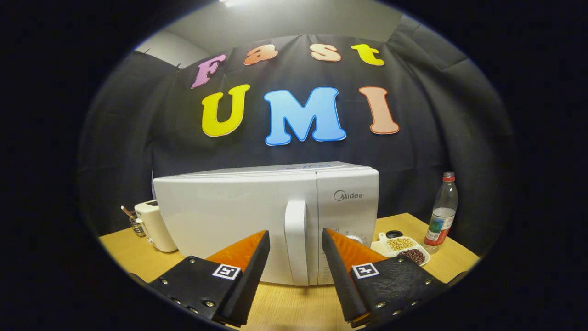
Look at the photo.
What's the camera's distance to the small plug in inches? small plug not visible
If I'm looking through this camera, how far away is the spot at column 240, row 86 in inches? 25 inches
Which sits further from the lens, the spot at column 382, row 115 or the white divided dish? the spot at column 382, row 115
